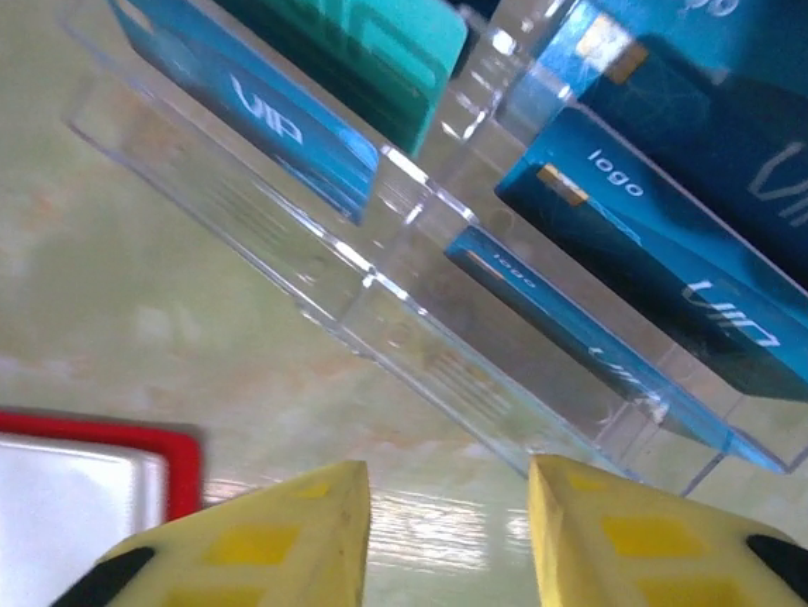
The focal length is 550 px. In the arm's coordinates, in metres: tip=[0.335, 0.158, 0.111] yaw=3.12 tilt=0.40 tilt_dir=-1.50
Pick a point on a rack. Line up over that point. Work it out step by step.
Rack: at (392, 327)
Where the gripper would land: (457, 364)
Error right in the picture ~ -0.023 m
Error up in the picture ~ 0.014 m
Picture right, in the arm's axes = (cos(yaw), sin(yaw)) = (cos(3.12), sin(3.12)) = (-1.000, 0.022)
Picture up, in the arm's axes = (-sin(yaw), cos(yaw)) = (-0.022, -1.000)
Move = error right * picture right + error up * picture up = -0.023 * (-1.000, 0.022) + 0.014 * (-0.022, -1.000) = (0.023, -0.015) m
Target = tip + move = (0.335, 0.158) + (0.023, -0.015) = (0.358, 0.143) m
Length of the move = sqrt(0.023**2 + (-0.015)**2) = 0.027 m
Already lined up (within 0.02 m)? 0.027 >= 0.02, so no
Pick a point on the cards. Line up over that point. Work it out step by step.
Cards: at (687, 297)
Where the gripper would land: (457, 364)
Error right in the picture ~ 0.052 m
Error up in the picture ~ 0.028 m
Picture right, in the arm's axes = (cos(yaw), sin(yaw)) = (cos(3.12), sin(3.12)) = (-1.000, 0.022)
Picture up, in the arm's axes = (-sin(yaw), cos(yaw)) = (-0.022, -1.000)
Move = error right * picture right + error up * picture up = 0.052 * (-1.000, 0.022) + 0.028 * (-0.022, -1.000) = (-0.053, -0.027) m
Target = tip + move = (0.335, 0.158) + (-0.053, -0.027) = (0.282, 0.131) m
Length of the move = sqrt((-0.053)**2 + (-0.027)**2) = 0.059 m
Already lined up (within 0.02 m)? 0.059 >= 0.02, so no
